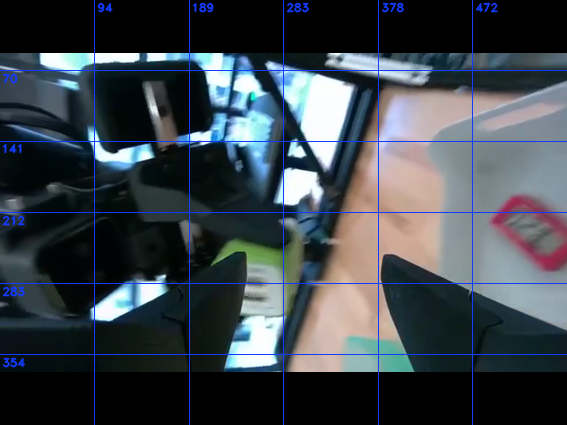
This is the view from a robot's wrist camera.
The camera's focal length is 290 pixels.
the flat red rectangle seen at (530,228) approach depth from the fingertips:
13.0cm
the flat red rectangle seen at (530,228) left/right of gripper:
right
